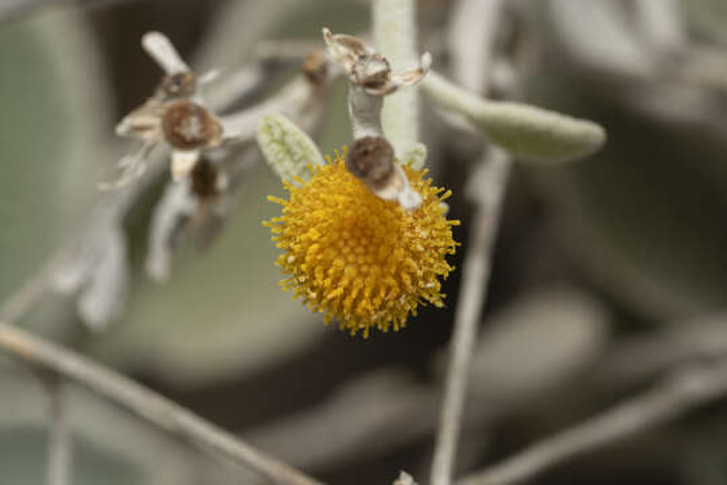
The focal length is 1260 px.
Operator: does the gray-green foliage at <521, 124> sit further than 7.3 inches away from the lens
Robot: Nope
Operator: Distance of the brown dried bud at <190, 125> from the lens? Tell me briefly.
Robot: Somewhere near 4.2 inches.
Operator: Which is nearest the camera out of the yellow floret and the spot at <286, 104>? Tell me briefly.
Robot: The yellow floret is the nearer one.
Operator: What's the spatial distance between the gray-green foliage at <521, 124> and the yellow floret at <362, 248>? Tell me briefly.
Robot: Just about 0.8 inches.
Operator: distance camera the withered flower at <170, 116>
Tell me briefly.
Robot: Roughly 4.2 inches.
Operator: Please tell me the depth of the spot at <314, 221> as seen from the camera. Tell me briefly.
Robot: The depth is 3.7 inches.
Operator: How far is the spot at <349, 241> from where the picture was taken? Tell me briefly.
Robot: Close to 3.7 inches.
Operator: What's the z-distance of the spot at <393, 262> from the camera? Tell me briefly.
Robot: I'd say 3.6 inches.
